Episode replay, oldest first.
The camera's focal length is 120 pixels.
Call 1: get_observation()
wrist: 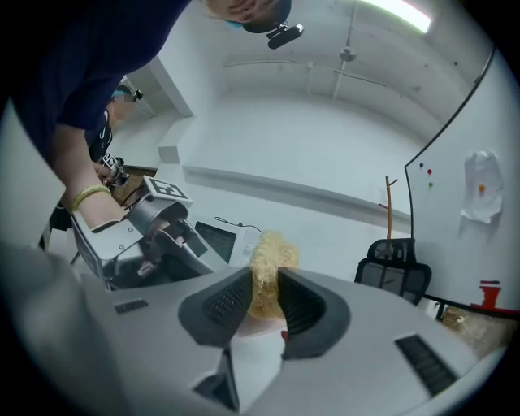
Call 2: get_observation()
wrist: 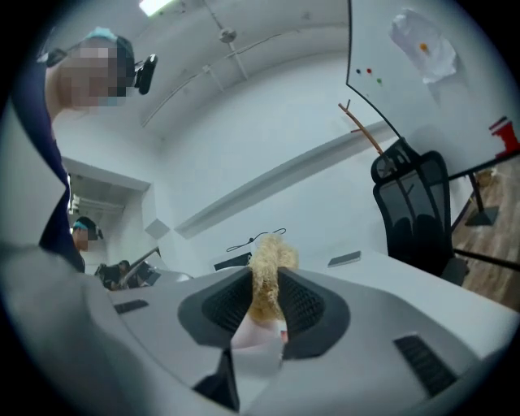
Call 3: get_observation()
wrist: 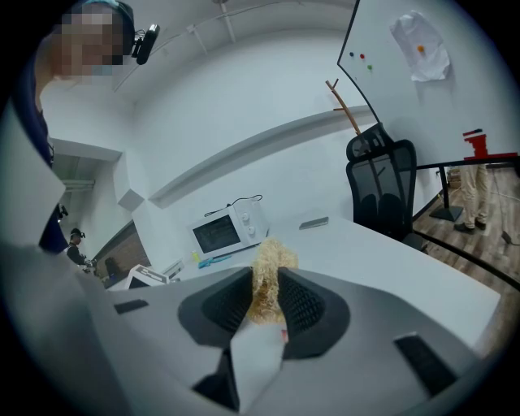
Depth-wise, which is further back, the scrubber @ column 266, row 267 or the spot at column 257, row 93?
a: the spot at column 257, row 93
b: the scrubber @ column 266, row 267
a
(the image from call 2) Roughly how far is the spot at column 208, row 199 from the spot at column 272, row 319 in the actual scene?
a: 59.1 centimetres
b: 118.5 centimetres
b
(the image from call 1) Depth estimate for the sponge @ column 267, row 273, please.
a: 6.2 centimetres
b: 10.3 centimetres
b
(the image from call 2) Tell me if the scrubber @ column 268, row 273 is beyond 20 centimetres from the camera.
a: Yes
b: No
b
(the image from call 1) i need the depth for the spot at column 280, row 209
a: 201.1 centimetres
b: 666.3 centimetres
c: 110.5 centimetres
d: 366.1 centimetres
c
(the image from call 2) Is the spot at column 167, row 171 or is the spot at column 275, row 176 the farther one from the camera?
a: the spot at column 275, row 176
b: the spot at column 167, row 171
b
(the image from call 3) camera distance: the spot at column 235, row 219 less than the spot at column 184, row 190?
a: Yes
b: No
a
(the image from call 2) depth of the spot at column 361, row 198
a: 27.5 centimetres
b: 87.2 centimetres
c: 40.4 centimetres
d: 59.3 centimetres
b
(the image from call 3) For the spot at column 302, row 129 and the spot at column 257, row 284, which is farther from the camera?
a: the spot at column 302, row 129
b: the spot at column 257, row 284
a
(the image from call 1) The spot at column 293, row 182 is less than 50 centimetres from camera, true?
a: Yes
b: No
b
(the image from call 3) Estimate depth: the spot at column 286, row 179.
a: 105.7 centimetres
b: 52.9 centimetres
a
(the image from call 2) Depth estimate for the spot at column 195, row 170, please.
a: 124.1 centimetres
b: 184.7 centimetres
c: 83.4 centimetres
a
